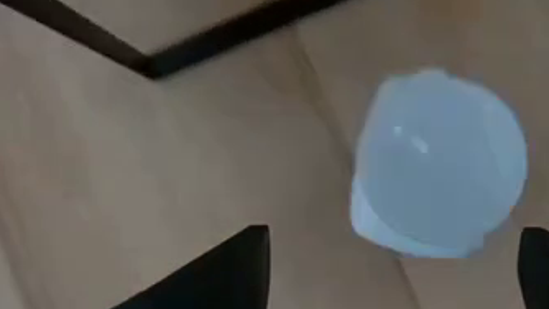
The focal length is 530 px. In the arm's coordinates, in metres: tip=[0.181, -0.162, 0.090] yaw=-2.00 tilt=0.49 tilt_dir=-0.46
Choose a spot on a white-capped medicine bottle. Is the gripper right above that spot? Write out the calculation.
White-capped medicine bottle: at (438, 163)
Going straight down, the gripper lands at: (396, 254)
Offset right in the picture ~ 0.009 m
Offset up in the picture ~ 0.021 m
Picture right, in the arm's axes = (cos(yaw), sin(yaw)) = (cos(-2.00), sin(-2.00)) = (-0.416, -0.909)
Picture up, in the arm's axes = (-sin(yaw), cos(yaw)) = (0.909, -0.416)
Move = offset right * picture right + offset up * picture up = 0.009 * (-0.416, -0.909) + 0.021 * (0.909, -0.416) = (0.015, -0.017) m
New position = tip + move = (0.181, -0.162) + (0.015, -0.017) = (0.196, -0.179) m
Length of the move = sqrt(0.015**2 + (-0.017)**2) = 0.023 m
Lined up (within 0.02 m)? 0.023 >= 0.02, so no
